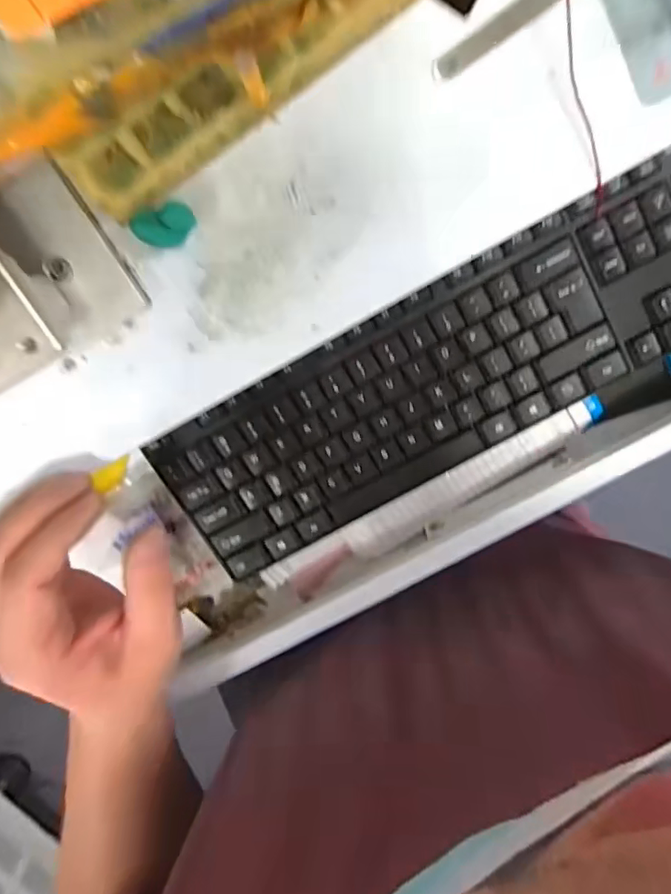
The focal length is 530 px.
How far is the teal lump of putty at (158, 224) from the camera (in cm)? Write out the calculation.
Opposite edges: (128, 224), (196, 224)
Real span ≈ 3.1 cm
Span in pixels = 196 - 128 = 68 px
Depth = focal length × real span / span in pixels = 530 × 3.1 / 68 = 24.2 cm
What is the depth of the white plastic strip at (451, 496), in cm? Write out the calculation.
Opposite edges: (267, 585), (602, 407)
Real span ≈ 25.8 cm
Span in pixels = √((602 - 267)² + (585 - 407)²) = 379 px
Depth = focal length × real span / span in pixels = 530 × 25.8 / 379 = 36.1 cm
